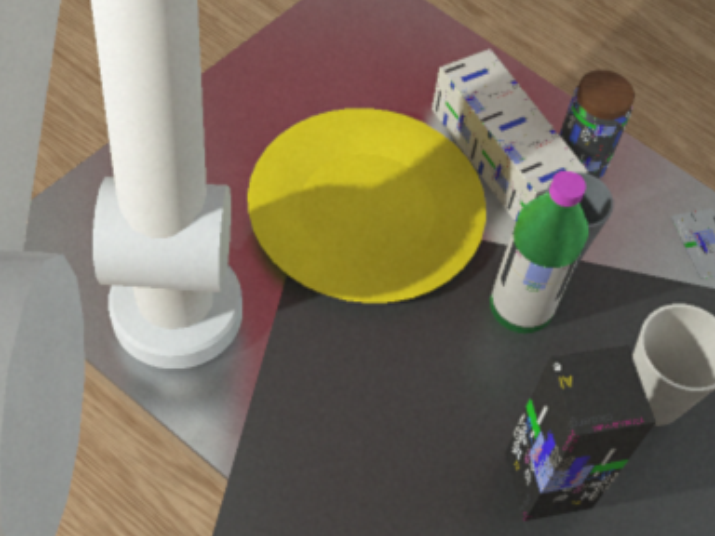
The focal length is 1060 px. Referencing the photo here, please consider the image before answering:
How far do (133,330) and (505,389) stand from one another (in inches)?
14.46

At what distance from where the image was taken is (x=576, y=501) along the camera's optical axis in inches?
37.80

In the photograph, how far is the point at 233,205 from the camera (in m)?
1.153

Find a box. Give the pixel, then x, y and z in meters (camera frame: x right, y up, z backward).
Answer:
(578, 430), at (0.172, -0.127, -0.812)

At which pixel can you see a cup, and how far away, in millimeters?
(682, 360), 1042 millimeters

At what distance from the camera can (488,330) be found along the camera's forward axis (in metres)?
1.089

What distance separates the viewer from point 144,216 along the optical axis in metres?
0.893

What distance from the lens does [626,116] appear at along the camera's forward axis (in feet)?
3.671

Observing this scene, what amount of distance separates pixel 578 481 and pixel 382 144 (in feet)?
1.530

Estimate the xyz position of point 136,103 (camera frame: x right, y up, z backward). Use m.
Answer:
(-0.163, 0.122, -0.806)

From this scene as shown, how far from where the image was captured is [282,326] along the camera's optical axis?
1076 mm

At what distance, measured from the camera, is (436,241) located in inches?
44.69

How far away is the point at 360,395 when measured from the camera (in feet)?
3.413

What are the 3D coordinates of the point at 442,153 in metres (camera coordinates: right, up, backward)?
(0.096, 0.129, -1.191)

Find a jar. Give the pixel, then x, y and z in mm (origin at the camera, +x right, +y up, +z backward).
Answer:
[598,118], at (255, 159, -1108)
